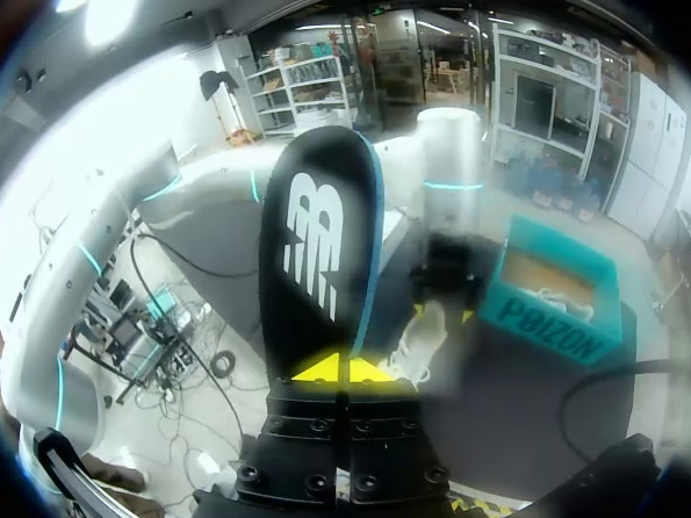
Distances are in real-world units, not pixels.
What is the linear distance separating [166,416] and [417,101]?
648.6 cm

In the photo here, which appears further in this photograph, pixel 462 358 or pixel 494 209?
pixel 494 209

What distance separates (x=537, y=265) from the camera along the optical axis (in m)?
0.616

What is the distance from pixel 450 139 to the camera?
10.90 inches

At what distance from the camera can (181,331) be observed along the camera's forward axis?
1532 millimetres

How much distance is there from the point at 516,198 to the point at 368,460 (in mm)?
2724

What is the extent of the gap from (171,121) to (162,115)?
0.232 m

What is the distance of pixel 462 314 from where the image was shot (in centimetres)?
43.8

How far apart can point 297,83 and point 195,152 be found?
2.254 meters

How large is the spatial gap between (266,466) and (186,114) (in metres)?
4.952

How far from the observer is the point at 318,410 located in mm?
76

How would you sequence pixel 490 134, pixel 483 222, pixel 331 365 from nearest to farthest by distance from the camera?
1. pixel 331 365
2. pixel 483 222
3. pixel 490 134

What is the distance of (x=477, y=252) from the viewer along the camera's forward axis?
0.709 m

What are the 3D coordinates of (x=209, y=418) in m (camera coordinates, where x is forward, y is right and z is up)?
(1.135, -0.868, -1.005)

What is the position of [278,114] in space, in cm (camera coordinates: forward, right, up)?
(445.5, -144.0, 309.4)

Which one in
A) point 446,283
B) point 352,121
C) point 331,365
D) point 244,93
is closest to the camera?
point 331,365

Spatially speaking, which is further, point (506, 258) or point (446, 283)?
point (506, 258)

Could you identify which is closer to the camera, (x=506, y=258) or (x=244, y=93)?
(x=506, y=258)

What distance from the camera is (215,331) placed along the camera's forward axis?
5.210ft

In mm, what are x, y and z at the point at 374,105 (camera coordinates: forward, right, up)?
(3261, 443, 2395)

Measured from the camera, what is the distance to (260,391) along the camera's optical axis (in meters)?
1.250

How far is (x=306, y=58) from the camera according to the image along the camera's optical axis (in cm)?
282.1

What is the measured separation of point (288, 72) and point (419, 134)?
4154mm
